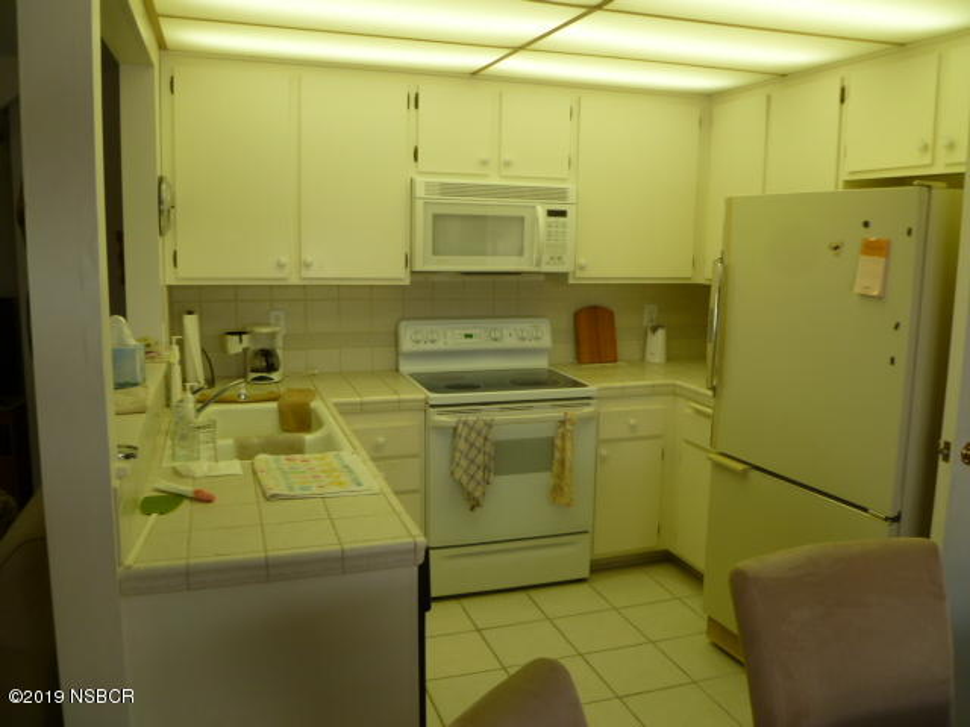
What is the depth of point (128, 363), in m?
2.36
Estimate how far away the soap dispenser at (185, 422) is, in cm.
223.0
